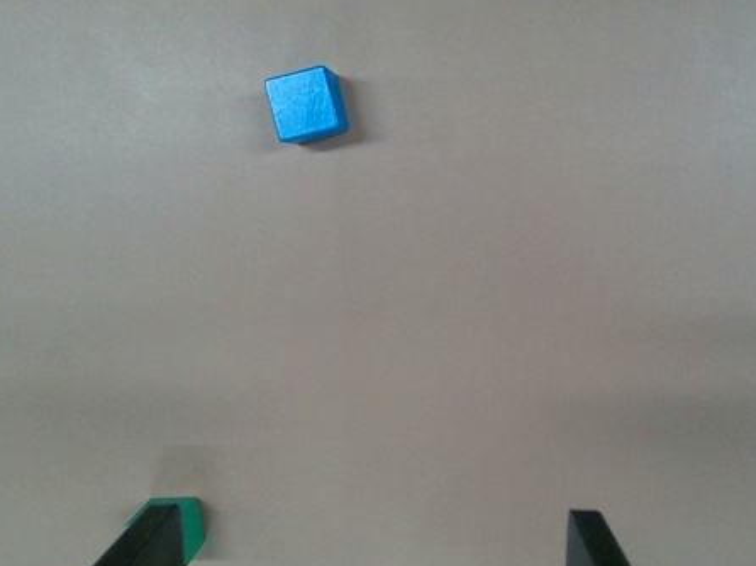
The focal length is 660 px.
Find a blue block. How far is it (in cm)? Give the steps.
Pixel: (305, 97)
Opposite edges: (299, 72), (316, 139)
Apparent size = sqrt((316 - 299)^2 + (139 - 72)^2) = 69 px
Actual size: about 5.2 cm
Depth = focal length * actual size / apparent size = 660 * 5.2 / 69 = 49.7 cm
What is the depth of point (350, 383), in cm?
59.1
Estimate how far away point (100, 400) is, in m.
0.610
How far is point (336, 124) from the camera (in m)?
0.507
